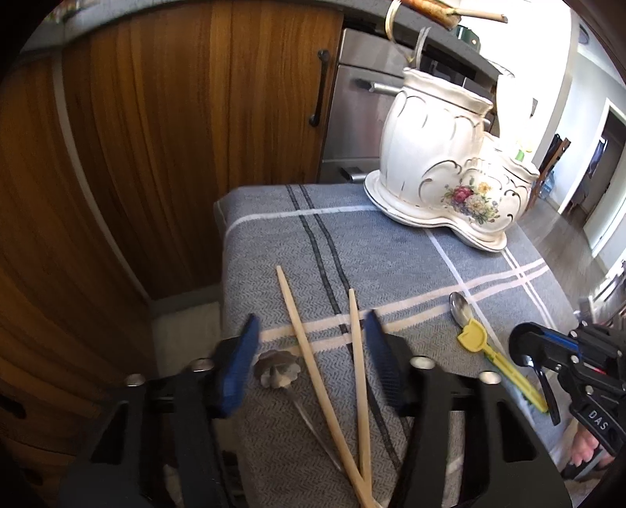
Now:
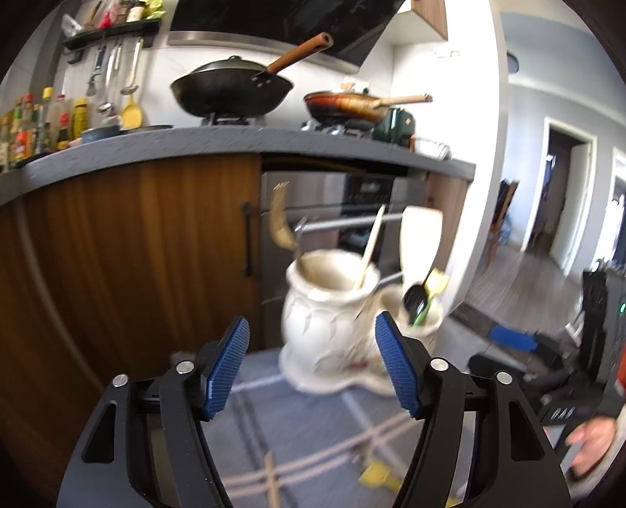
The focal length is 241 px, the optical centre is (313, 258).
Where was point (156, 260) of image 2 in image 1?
[216, 94]
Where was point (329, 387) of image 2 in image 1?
[423, 220]
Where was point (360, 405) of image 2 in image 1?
[448, 255]
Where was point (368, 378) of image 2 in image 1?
[462, 223]
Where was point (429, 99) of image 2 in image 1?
[505, 20]
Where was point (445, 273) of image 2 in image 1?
hidden
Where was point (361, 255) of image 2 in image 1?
hidden
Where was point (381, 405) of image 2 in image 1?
[470, 259]
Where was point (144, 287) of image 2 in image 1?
[195, 126]
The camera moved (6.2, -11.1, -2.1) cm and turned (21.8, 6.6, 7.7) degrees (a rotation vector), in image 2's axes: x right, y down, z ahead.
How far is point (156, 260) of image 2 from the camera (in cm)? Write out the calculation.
Same point in image 1: (216, 94)
Lens distortion: too large to triangulate
Depth by eye ≈ 35.8 cm
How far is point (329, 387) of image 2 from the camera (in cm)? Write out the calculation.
Same point in image 1: (423, 220)
Lens distortion: too large to triangulate
Depth by eye ≈ 24.6 cm
